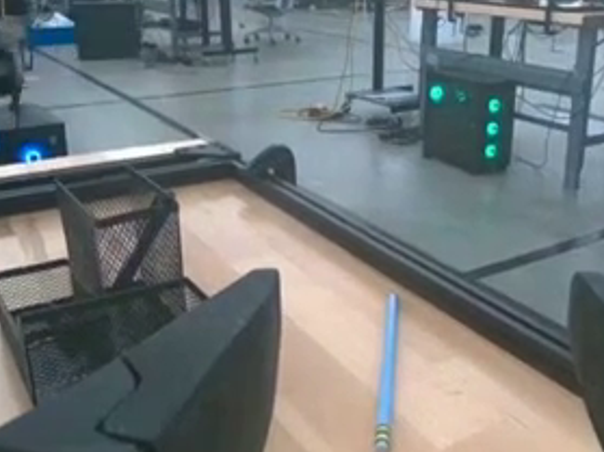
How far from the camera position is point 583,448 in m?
0.370

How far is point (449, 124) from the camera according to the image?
3.553 metres

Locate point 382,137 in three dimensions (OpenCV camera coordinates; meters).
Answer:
(0.489, -0.534, 4.167)

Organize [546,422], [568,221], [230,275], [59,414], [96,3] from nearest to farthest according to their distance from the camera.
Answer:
[59,414]
[546,422]
[230,275]
[568,221]
[96,3]

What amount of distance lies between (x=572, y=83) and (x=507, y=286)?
130.5 centimetres

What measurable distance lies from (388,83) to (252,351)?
4801 mm

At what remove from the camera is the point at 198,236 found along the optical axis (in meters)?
0.669

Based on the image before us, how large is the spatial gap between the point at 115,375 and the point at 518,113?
3829 millimetres

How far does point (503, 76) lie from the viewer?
3.332 metres

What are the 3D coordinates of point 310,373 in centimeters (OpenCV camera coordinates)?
(0.7, 9.3, 45.1)

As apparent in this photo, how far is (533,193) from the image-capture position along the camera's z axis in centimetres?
322.5

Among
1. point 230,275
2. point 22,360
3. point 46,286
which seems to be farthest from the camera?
point 230,275

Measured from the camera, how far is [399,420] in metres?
0.403

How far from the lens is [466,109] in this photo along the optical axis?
135.70 inches

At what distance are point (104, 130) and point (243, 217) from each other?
3225 mm

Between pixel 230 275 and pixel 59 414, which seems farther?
pixel 230 275

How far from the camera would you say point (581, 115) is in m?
3.196

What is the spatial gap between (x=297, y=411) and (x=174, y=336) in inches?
13.74

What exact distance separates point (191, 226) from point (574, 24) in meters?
2.694

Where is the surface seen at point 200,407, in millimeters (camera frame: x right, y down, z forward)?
(-9, 17, 67)

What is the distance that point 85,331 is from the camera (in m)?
0.462

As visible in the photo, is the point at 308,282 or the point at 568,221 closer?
the point at 308,282

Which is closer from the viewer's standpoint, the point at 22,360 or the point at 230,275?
the point at 22,360
